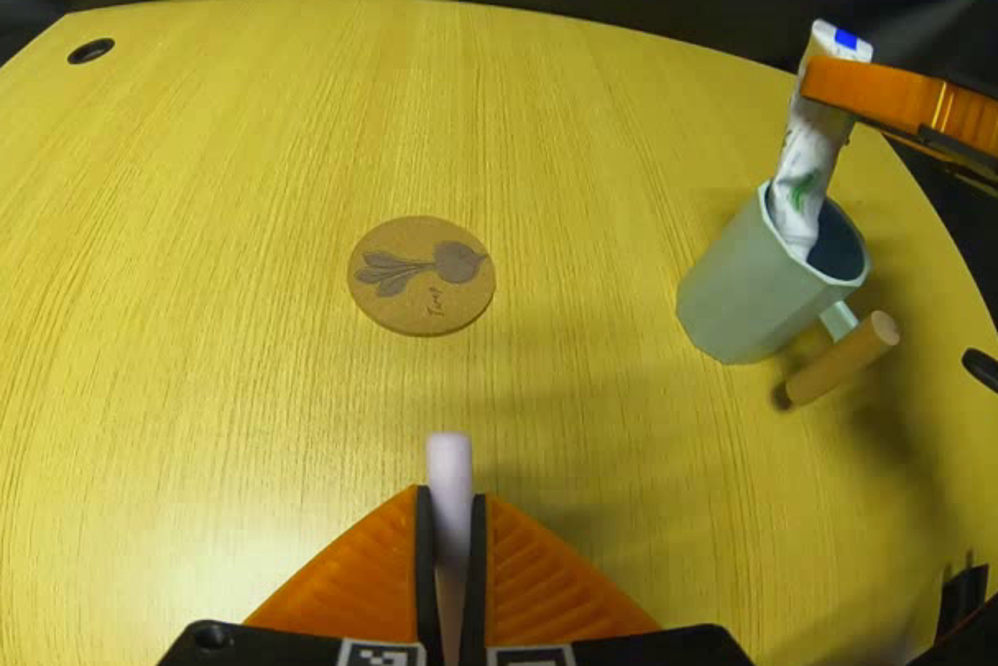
<question>To push the wooden handle seen at (872, 339) off the nearer of the photo's left and right edges, which side of it do I poke, left or right?
(A) right (B) left</question>
<answer>B</answer>
<question>To make the centring error on the wooden handle seen at (872, 339) worse, should the camera be rotated left or right?
(A) left (B) right</question>
<answer>A</answer>
